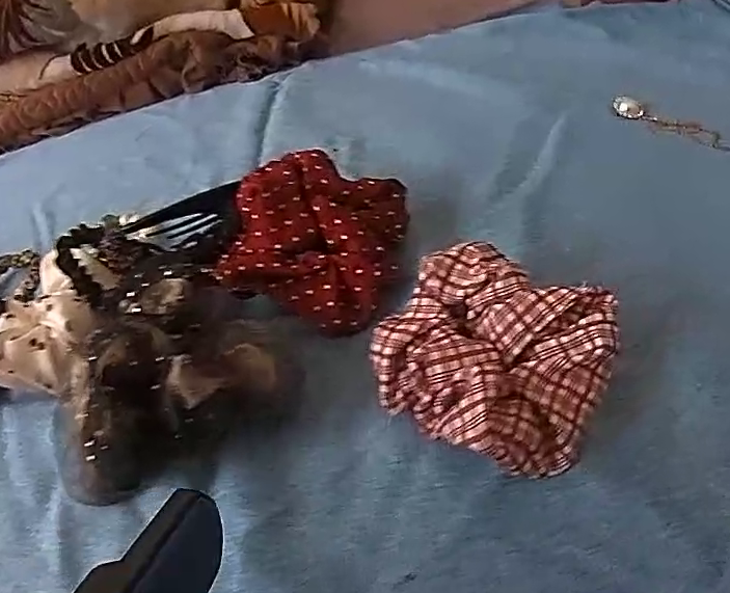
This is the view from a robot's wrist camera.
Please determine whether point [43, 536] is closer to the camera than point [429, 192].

Yes.

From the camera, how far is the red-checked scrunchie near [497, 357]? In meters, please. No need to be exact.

0.20 m.

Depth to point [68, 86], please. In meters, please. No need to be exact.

0.54 m.

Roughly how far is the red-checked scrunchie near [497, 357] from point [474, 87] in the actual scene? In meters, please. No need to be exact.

0.29 m.

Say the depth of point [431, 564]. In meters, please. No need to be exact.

0.18 m.

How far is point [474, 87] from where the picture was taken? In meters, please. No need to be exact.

0.43 m.

